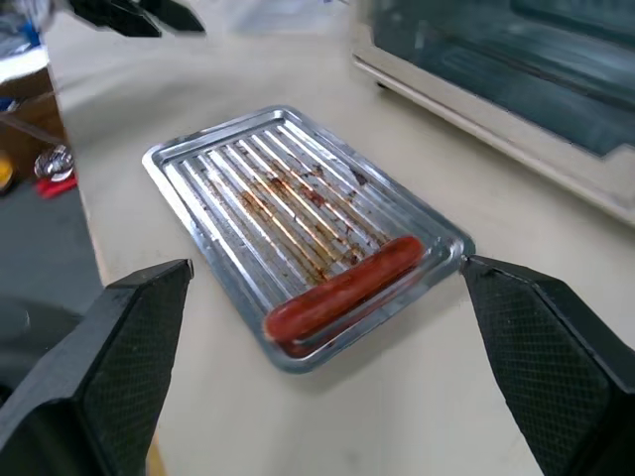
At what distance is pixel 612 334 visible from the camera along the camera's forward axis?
6.3cm

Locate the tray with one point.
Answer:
(297,227)

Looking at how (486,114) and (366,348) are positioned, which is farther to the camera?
(486,114)

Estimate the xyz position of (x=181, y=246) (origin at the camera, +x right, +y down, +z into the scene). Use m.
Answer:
(-0.084, 0.006, 0.249)

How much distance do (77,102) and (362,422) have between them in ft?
1.311

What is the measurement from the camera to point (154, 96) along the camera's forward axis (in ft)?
1.269

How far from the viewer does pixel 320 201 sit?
0.277 m

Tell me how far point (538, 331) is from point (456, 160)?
26.2cm

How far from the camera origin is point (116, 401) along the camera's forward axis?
0.207 feet

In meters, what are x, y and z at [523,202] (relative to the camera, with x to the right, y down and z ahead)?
(0.148, -0.024, 0.273)

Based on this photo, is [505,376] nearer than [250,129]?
Yes

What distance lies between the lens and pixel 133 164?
0.309 meters

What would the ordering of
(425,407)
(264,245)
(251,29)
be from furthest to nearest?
(251,29) > (264,245) > (425,407)

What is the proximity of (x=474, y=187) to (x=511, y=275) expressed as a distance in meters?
0.224

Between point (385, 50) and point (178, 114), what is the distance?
0.642 ft

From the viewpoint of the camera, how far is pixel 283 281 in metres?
0.229

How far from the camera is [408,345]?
20.6 centimetres

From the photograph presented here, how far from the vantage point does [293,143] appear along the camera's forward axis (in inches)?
12.79
